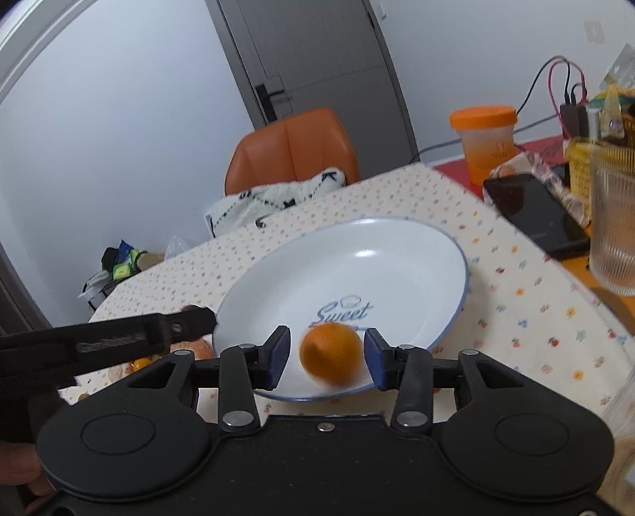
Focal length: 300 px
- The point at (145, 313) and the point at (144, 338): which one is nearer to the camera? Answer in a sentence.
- Of the point at (145, 313) and the point at (144, 338), the one in front from the camera's view is the point at (144, 338).
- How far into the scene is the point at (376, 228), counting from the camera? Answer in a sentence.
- The distance between the lens and the point at (376, 228) is 11 inches.
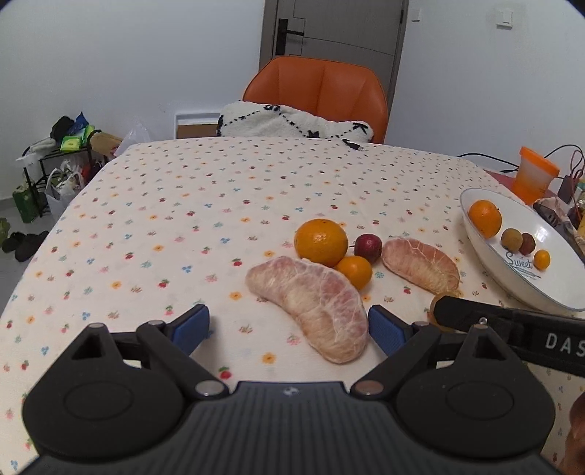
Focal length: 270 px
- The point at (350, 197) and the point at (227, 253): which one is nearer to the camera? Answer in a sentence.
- Of the point at (350, 197) and the point at (227, 253), the one in front from the camera's view is the point at (227, 253).
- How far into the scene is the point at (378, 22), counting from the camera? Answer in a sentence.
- The distance between the lens and the point at (378, 22) is 47 inches.
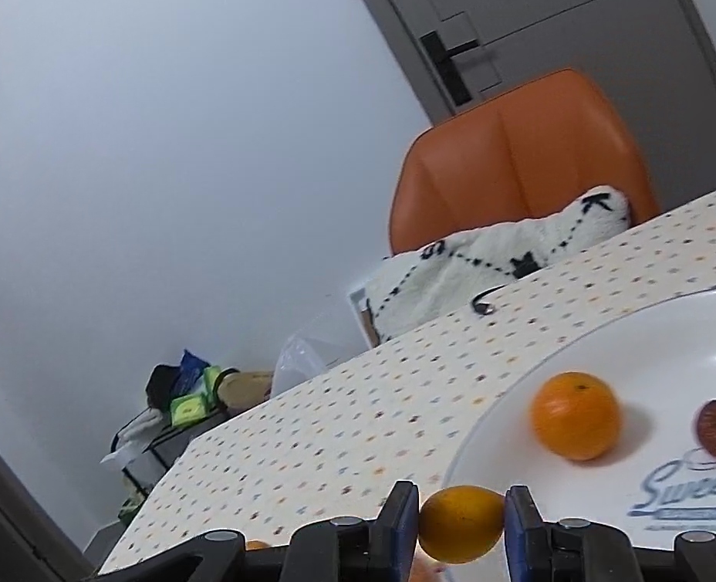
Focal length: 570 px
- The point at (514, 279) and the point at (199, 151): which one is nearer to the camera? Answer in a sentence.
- Of the point at (514, 279) and the point at (199, 151), the one in front from the camera's view is the point at (514, 279).
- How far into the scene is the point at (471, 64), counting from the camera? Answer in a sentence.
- The distance between the lens and the point at (471, 64) is 62 inches.
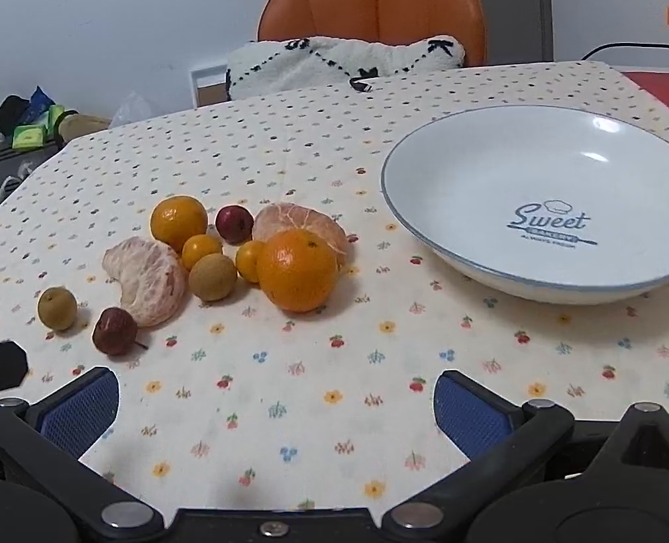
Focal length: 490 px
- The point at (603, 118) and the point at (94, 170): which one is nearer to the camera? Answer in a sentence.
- Of the point at (603, 118) and the point at (94, 170), the one in front from the camera's view is the point at (603, 118).
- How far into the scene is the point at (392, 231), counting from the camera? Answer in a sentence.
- The distance between the lens and the point at (392, 231) is 12 inches.
